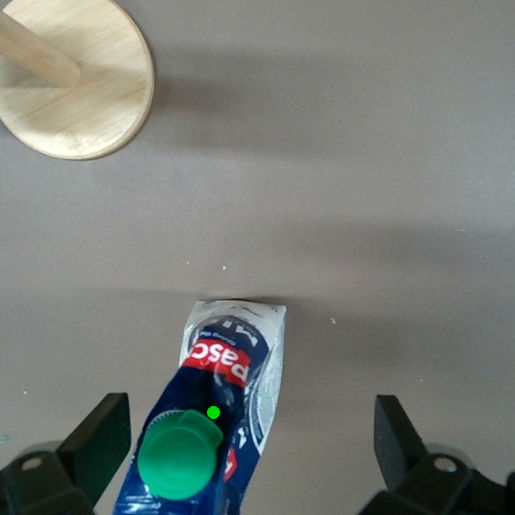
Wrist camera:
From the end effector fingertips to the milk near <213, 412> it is 2 cm.
